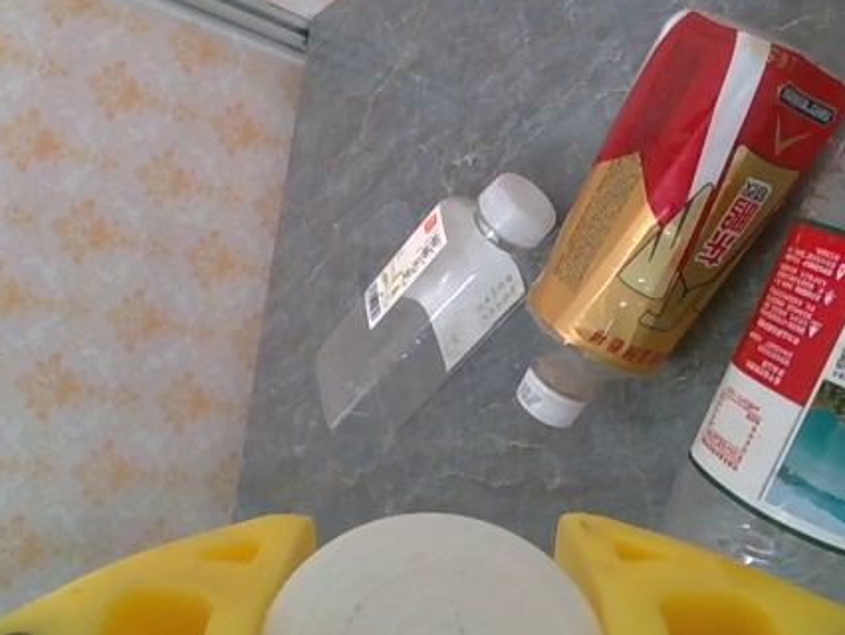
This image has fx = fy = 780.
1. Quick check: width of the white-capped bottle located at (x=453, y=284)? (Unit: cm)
7.1 cm
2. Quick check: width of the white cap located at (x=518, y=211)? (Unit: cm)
3.9 cm
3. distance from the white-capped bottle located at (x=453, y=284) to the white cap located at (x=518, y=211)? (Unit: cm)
6.1 cm
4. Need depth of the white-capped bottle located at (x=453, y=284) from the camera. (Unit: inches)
17.0 in
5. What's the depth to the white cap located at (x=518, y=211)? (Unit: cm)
39.9 cm
